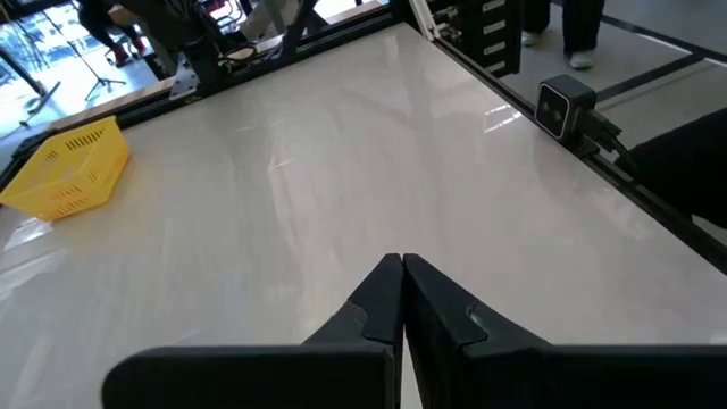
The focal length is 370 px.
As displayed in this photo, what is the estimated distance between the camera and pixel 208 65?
0.639 meters

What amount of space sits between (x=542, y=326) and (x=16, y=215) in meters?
0.694

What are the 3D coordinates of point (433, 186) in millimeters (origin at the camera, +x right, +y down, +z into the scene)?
(67, -20, 374)

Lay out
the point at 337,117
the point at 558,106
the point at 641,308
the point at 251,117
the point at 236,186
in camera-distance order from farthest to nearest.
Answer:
the point at 251,117 → the point at 337,117 → the point at 236,186 → the point at 558,106 → the point at 641,308

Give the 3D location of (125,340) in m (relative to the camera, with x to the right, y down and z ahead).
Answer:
(-0.219, 0.121, 0.331)

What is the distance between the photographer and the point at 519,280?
28.4cm

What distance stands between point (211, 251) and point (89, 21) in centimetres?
318.7

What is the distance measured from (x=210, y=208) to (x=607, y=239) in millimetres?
404

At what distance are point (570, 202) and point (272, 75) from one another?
0.555m

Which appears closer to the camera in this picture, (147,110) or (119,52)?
(147,110)

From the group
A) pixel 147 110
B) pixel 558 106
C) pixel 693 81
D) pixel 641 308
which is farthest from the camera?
pixel 693 81

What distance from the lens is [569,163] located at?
352 millimetres

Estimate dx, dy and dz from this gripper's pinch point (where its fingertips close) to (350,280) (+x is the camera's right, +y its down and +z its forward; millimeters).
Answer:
(-24, 44, 210)

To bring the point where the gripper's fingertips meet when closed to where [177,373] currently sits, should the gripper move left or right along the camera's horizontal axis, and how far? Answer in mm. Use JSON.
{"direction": "left", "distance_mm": 28}

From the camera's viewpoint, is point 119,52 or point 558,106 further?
point 119,52

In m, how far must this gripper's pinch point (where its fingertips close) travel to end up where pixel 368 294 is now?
0.033

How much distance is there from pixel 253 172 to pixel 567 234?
0.358 metres

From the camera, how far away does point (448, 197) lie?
361 mm

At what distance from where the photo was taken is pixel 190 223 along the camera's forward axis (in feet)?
1.398

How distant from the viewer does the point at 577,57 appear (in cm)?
168.7

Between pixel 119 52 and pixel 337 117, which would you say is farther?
pixel 119 52

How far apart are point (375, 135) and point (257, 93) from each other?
0.935ft

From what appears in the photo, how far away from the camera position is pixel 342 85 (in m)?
0.579

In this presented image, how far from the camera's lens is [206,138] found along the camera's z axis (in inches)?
22.25

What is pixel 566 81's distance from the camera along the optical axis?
1.134 feet

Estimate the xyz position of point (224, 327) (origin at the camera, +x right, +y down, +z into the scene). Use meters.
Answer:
(-0.123, 0.104, 0.316)

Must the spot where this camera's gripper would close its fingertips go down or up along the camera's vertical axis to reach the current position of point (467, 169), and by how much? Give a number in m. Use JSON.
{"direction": "up", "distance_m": 0.057}
